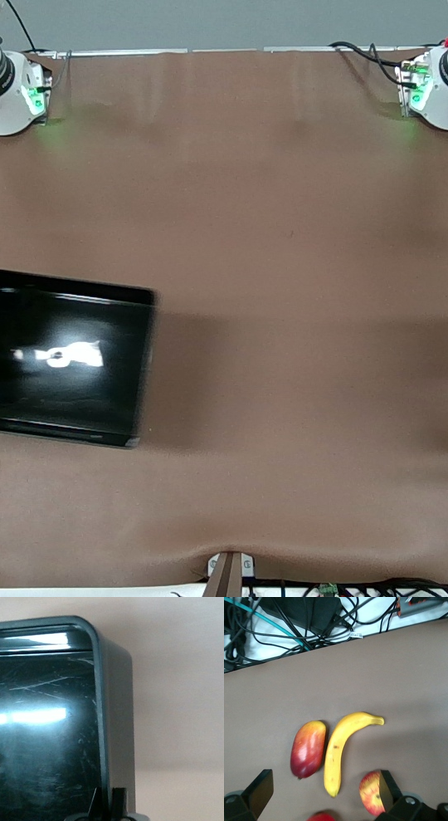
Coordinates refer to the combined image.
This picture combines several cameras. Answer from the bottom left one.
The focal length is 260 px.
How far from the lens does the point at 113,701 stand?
0.149 metres

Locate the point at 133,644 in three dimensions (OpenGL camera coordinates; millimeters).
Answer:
(32, 96, -380)

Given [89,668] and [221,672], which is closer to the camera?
[89,668]

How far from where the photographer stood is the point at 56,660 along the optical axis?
0.760 feet

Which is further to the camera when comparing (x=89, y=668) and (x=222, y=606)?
(x=222, y=606)

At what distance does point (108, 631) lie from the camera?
383 mm

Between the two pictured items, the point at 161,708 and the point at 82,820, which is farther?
the point at 161,708

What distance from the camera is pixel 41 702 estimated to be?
0.243m

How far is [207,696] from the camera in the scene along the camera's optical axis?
380 millimetres

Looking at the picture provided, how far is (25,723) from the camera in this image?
25.2cm

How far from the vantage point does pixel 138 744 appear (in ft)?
1.425

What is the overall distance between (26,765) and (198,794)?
31.1cm

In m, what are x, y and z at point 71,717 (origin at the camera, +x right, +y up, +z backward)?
(-0.037, -0.008, -0.238)

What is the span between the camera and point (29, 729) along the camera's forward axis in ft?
0.829

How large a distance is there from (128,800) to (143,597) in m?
0.278

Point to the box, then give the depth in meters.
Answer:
(116,713), 0.156 meters

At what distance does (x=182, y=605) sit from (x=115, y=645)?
0.233m

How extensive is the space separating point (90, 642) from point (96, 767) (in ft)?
0.367
